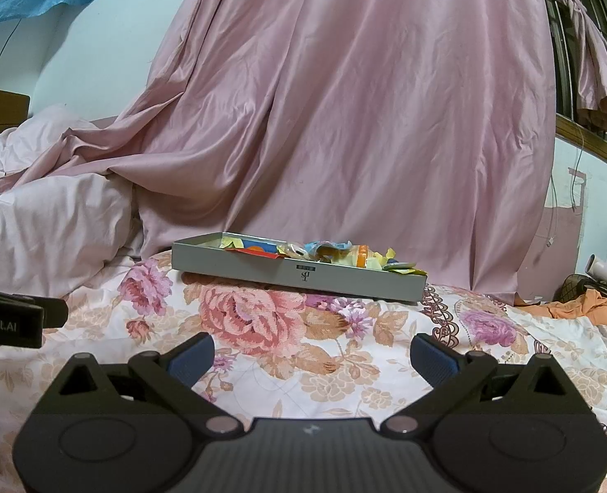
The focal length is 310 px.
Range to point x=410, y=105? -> Somewhere near 61 centimetres.
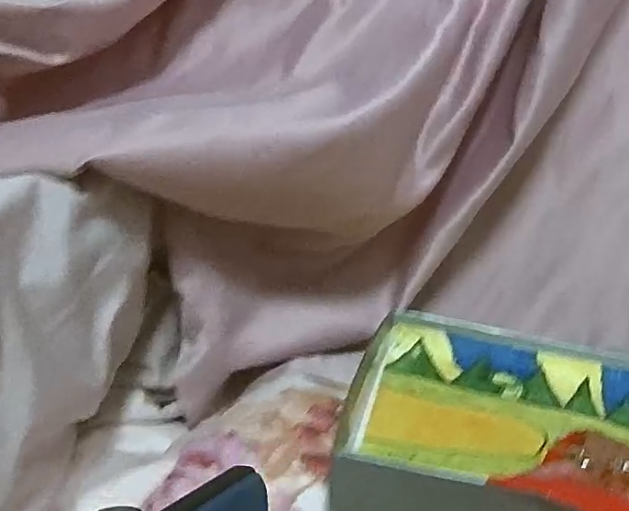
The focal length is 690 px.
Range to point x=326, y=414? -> Somewhere near 41 centimetres.
